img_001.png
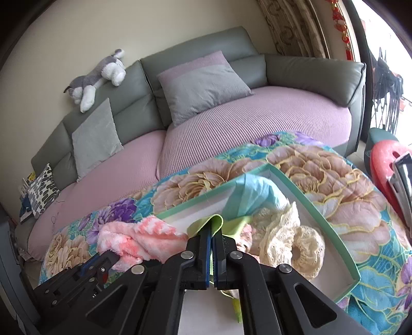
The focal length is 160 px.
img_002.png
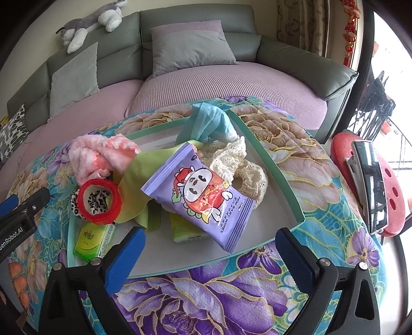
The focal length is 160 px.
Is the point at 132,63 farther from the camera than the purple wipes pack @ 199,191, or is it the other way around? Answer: Comparing how far the point at 132,63 and the purple wipes pack @ 199,191 are from the camera, the farther is the point at 132,63.
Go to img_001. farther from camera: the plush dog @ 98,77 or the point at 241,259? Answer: Between the point at 241,259 and the plush dog @ 98,77, the one that lies farther from the camera is the plush dog @ 98,77.
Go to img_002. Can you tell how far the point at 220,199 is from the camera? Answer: The distance from the camera to the point at 220,199 is 13.8 cm.
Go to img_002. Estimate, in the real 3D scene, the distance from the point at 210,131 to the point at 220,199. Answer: The distance separating the point at 210,131 and the point at 220,199 is roughly 10.4 cm.
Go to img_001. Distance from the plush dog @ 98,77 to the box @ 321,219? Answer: A straight line from the box @ 321,219 to the plush dog @ 98,77 would be 134.3 cm long.
